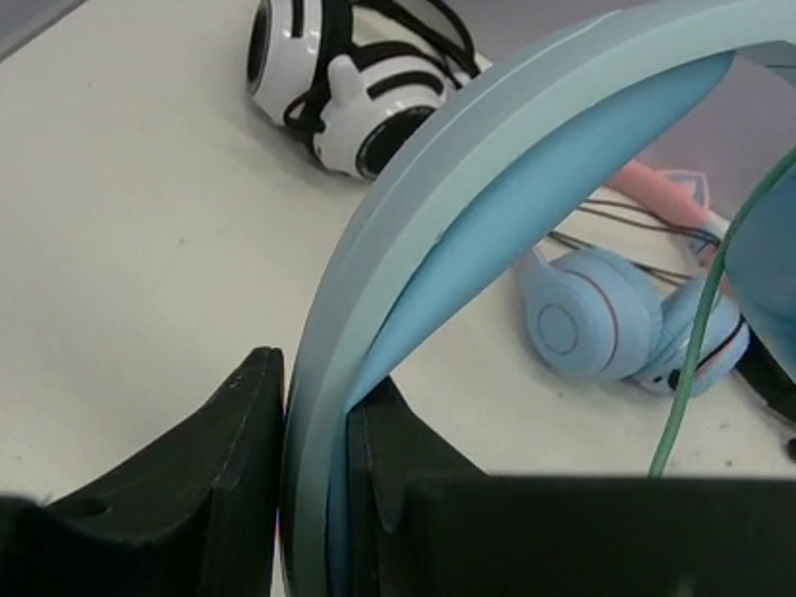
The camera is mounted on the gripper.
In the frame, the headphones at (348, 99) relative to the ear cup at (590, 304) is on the left.
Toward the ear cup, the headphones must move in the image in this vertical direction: down.
